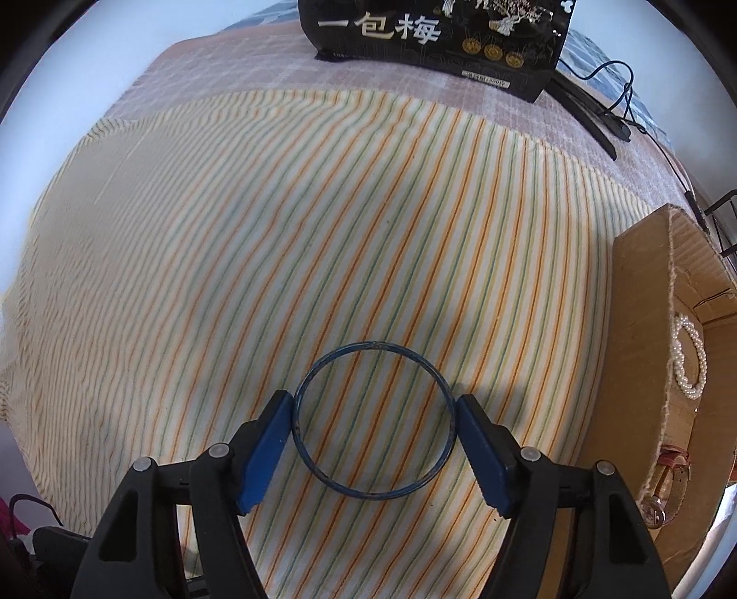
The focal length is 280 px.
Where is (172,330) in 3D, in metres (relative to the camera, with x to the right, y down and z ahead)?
(-0.110, 0.005, 0.131)

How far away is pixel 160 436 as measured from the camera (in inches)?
4.65

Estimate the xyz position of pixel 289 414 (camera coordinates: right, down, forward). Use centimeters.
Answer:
(-3.4, 4.0, 11.2)

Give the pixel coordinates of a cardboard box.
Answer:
(645, 346)

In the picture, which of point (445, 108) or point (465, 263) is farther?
point (445, 108)

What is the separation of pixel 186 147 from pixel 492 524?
32.9 cm

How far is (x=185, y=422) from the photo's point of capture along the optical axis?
0.120 m

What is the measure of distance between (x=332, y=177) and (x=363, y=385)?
0.117m

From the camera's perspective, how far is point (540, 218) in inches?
5.62

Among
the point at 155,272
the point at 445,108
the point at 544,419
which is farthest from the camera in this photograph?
the point at 445,108

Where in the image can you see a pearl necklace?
(691,360)

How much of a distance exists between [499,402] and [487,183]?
125 millimetres

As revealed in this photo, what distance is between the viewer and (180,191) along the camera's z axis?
0.152 metres

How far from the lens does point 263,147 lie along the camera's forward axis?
157 mm

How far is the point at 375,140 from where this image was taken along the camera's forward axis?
0.511 feet

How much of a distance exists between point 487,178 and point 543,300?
0.082 meters

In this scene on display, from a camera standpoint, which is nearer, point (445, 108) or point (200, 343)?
point (200, 343)

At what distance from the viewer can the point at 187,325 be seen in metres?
0.131

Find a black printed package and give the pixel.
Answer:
(433, 32)

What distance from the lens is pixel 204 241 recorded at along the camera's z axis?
14.2 centimetres

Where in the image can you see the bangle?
(368, 497)

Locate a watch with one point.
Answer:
(663, 483)
